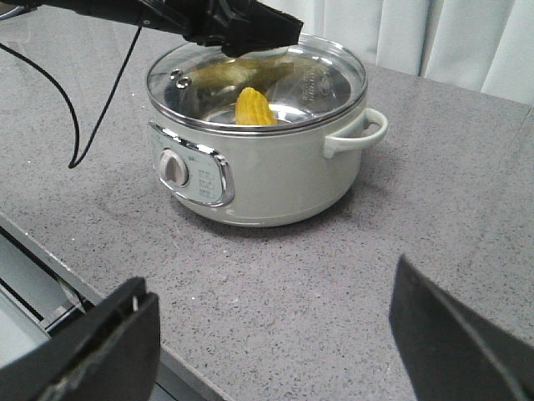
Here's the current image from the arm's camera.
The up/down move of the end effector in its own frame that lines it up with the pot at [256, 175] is 2.1 inches down.
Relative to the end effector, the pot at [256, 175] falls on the left.
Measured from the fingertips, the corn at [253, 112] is 15.0 inches away.
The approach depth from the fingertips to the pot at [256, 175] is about 10.7 inches.
